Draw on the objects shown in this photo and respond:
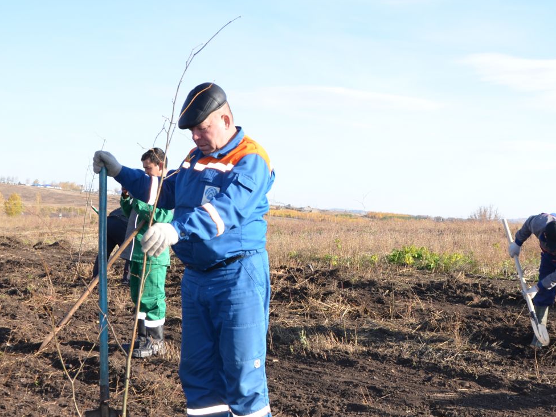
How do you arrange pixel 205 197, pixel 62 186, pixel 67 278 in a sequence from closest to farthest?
pixel 205 197 < pixel 62 186 < pixel 67 278

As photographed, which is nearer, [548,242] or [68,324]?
[548,242]

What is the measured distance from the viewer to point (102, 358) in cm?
371

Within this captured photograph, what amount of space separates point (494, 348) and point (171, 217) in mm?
3716

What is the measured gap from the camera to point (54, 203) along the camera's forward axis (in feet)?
215

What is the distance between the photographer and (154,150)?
618 centimetres

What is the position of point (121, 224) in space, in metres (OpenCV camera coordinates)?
(-1.57, 0.16, 6.90)

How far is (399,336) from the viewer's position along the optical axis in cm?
755

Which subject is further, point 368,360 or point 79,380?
point 368,360

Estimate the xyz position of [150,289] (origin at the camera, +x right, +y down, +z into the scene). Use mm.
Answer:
(-1224, 791, 6562)

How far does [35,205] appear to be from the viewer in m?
54.8

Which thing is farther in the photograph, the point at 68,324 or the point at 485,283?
the point at 485,283

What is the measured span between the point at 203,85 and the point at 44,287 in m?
7.63

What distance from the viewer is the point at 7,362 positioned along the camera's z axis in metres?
6.02

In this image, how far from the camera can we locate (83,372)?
597cm

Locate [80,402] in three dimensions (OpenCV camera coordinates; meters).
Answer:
(-1.48, 1.49, 5.21)

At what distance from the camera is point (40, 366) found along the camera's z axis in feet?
19.8

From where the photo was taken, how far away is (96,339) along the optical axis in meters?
7.16

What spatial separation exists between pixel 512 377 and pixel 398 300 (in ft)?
10.1

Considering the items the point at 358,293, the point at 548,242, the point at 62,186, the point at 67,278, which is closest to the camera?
the point at 62,186

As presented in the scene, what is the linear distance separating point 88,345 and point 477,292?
535 cm

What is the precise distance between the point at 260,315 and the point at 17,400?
2.55 metres

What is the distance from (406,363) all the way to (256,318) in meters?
3.70
